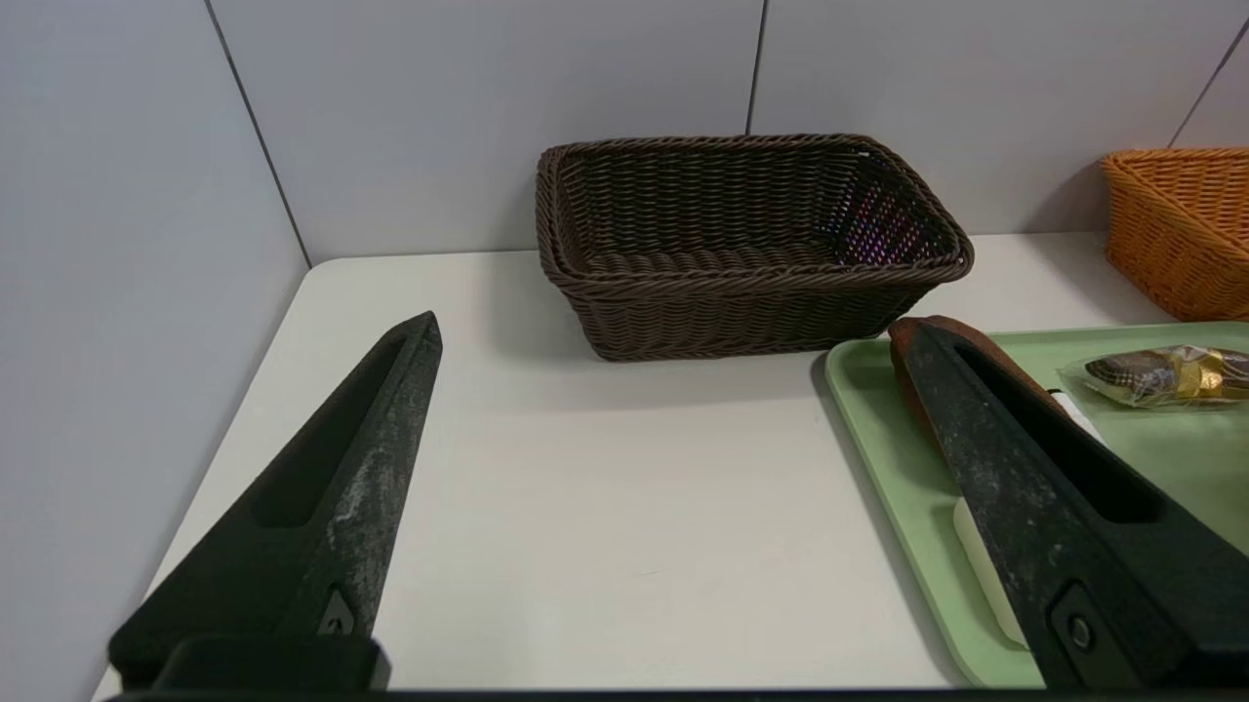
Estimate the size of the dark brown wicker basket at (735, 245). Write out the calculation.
True size ≈ 29.6 cm
Opposite edges: (540, 252), (967, 237)
Apparent size = √((967 − 540)² + (252 − 237)²) = 427 px
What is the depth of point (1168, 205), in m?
0.503
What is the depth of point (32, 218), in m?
0.289
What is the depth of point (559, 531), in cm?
37.6
